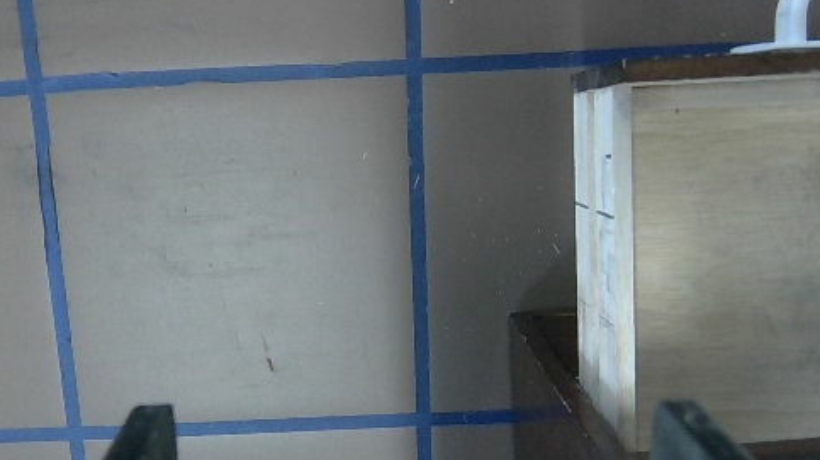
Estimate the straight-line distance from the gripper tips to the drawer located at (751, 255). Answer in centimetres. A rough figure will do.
About 29 centimetres
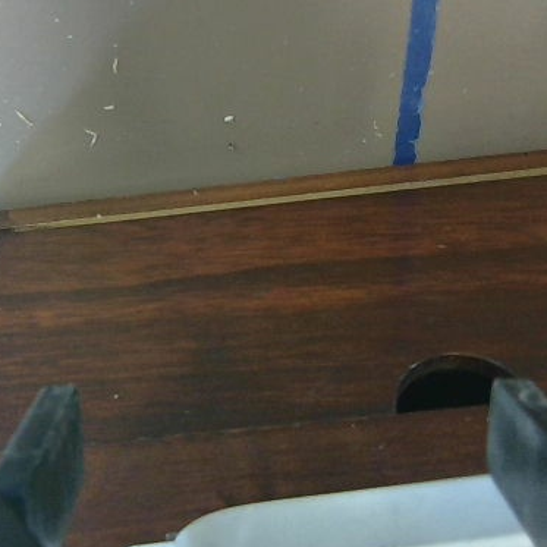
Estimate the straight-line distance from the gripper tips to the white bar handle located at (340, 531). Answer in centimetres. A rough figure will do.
About 4 centimetres
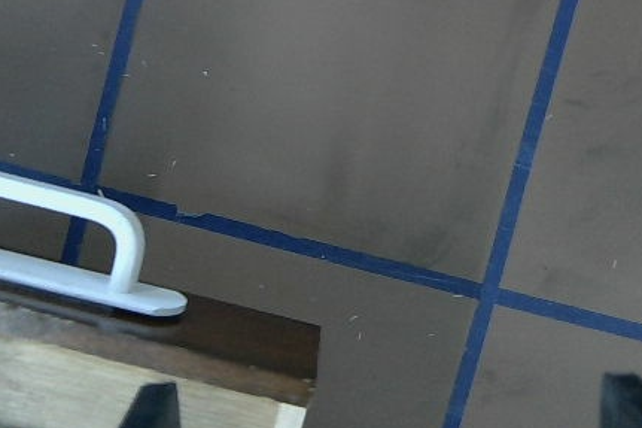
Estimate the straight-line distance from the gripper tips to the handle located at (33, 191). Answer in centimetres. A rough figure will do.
About 16 centimetres
